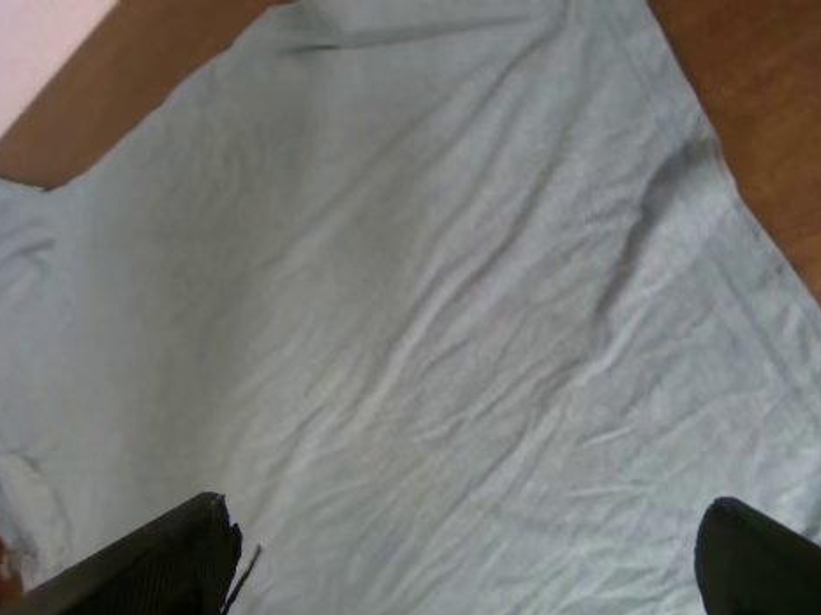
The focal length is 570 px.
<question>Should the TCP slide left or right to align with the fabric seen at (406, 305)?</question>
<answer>Left</answer>
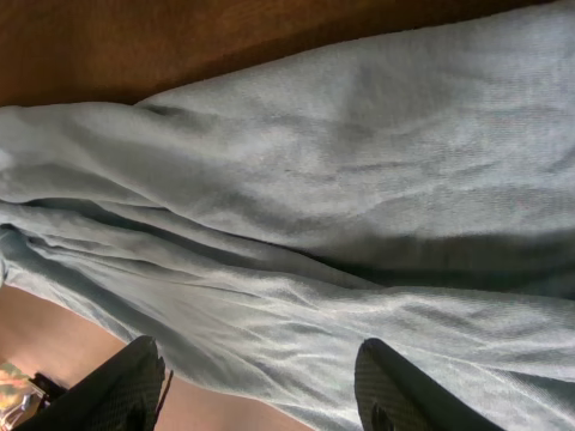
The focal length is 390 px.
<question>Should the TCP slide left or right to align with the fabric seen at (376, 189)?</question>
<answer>Right</answer>
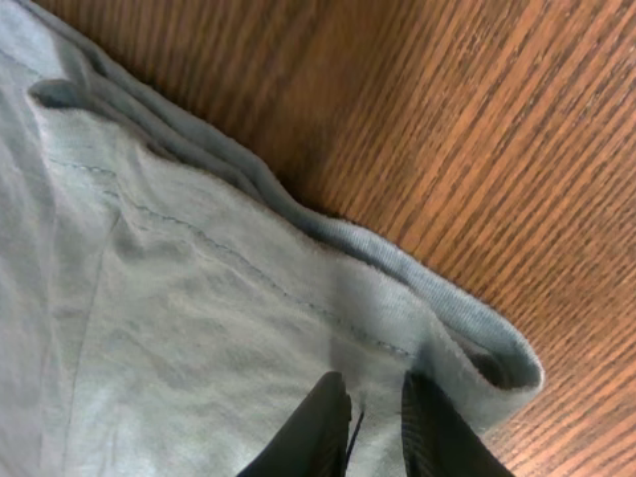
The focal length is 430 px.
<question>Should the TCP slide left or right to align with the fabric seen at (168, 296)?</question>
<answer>Left</answer>
